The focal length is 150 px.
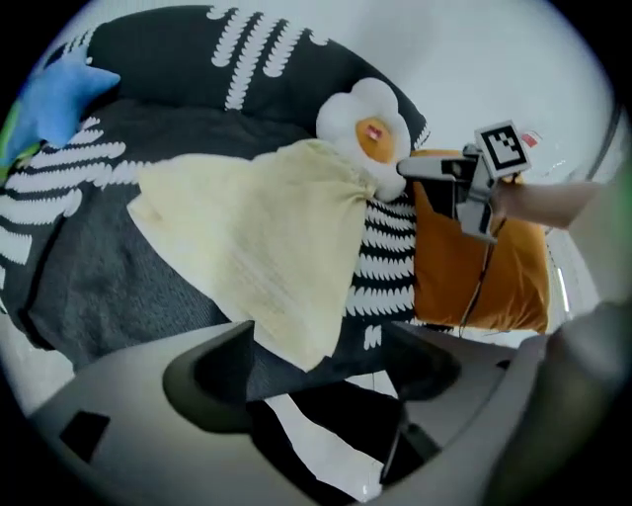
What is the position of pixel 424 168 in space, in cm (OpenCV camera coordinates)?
(14.9, -11.5, 16.5)

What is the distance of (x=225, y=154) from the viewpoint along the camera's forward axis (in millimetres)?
213

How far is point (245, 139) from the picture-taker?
24.4cm

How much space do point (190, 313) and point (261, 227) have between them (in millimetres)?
128

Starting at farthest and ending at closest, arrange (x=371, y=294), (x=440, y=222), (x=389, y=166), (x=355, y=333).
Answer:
1. (x=389, y=166)
2. (x=440, y=222)
3. (x=371, y=294)
4. (x=355, y=333)

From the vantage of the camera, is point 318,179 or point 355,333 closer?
point 355,333

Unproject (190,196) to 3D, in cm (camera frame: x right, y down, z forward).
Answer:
(-15.0, -6.6, 14.0)

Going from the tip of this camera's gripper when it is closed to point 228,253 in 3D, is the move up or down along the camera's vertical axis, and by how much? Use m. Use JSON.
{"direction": "up", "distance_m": 0.051}

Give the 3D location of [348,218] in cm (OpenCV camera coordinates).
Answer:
(5.9, -6.2, 27.7)

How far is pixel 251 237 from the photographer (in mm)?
174

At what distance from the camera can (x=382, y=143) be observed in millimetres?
323

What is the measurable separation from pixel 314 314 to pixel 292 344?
45 millimetres

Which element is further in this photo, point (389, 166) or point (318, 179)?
point (389, 166)

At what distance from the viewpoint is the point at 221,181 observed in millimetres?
173

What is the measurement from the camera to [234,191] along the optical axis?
0.605ft

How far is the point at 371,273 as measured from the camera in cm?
26.1

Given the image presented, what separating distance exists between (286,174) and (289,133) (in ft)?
0.569

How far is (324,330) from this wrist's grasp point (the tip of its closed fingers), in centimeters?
8.7

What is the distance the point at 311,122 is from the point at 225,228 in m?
0.376

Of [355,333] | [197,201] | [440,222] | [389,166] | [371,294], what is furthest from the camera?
[389,166]

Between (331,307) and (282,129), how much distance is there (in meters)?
0.407

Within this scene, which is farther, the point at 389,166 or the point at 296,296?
the point at 389,166

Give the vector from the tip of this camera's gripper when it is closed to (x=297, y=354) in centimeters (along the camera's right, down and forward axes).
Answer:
(-3.0, 6.7, 4.4)

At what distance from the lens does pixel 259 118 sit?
0.296 meters

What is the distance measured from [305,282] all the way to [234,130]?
340mm

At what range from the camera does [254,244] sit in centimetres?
17.3

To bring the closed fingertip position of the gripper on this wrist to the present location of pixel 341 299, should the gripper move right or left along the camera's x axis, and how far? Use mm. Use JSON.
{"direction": "right", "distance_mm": 28}
